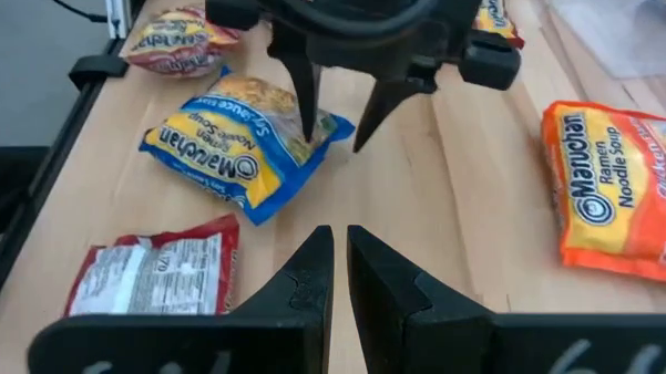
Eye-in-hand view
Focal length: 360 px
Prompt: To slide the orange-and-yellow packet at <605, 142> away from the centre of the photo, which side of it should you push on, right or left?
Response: left

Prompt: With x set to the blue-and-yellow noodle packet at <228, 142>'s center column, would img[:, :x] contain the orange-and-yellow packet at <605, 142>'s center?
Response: no

